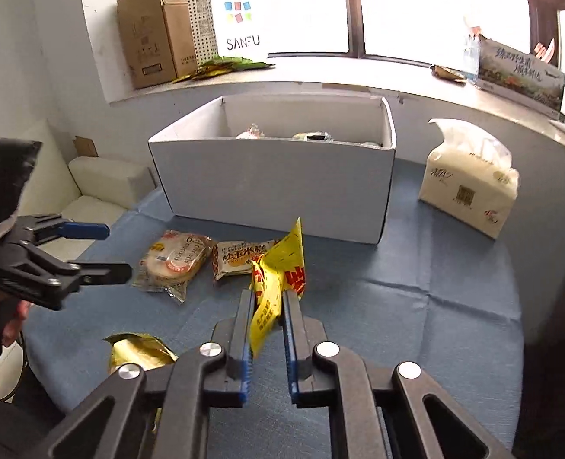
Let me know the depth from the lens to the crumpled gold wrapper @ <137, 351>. 6.1 inches
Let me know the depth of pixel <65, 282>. 5.0 inches
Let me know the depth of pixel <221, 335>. 3.4 inches
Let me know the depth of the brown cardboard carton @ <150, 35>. 24.3 inches
